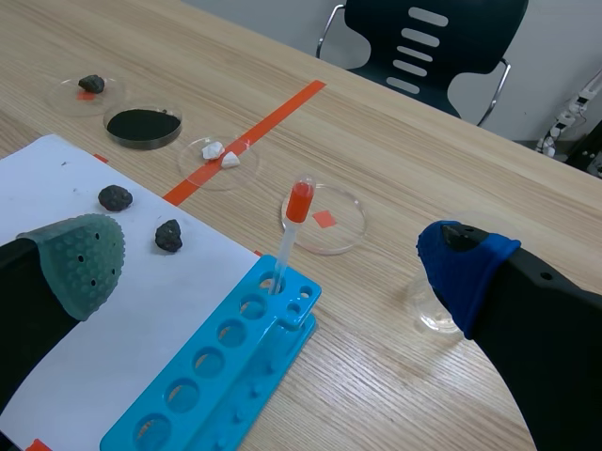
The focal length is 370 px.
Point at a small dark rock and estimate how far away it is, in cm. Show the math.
Position in the image: (116, 197)
Opposite edges: (105, 188), (125, 208)
Apparent size = sqrt((125 - 105)^2 + (208 - 188)^2) = 28 px
Actual size ≈ 2.6 cm
Distance = focal length * actual size / apparent size = 370 * 2.6 / 28 = 34.4 cm
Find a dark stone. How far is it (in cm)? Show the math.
Position in the image: (90, 84)
Opposite edges: (78, 84), (103, 84)
Apparent size = 103 - 78 = 25 px
Actual size ≈ 3.0 cm
Distance = focal length * actual size / apparent size = 370 * 3.0 / 25 = 44.4 cm
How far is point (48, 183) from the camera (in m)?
0.372
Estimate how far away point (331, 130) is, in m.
0.496
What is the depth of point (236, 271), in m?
0.339
